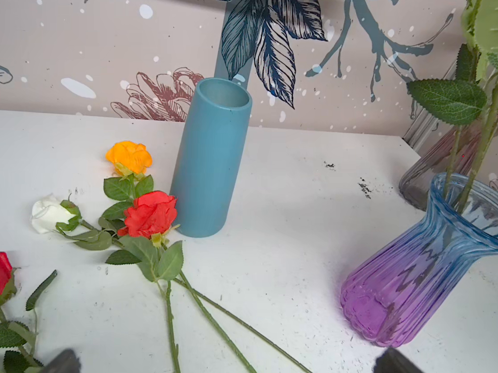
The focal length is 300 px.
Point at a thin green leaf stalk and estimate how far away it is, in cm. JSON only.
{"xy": [182, 280], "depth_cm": 42.1}
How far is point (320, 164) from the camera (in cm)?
71.2
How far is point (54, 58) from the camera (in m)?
0.571
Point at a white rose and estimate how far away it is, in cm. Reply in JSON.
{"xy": [48, 211], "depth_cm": 40.3}
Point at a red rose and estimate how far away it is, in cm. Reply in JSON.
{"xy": [152, 213], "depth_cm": 39.7}
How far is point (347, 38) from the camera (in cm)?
70.0
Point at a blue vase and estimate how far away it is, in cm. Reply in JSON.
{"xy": [221, 107], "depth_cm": 34.2}
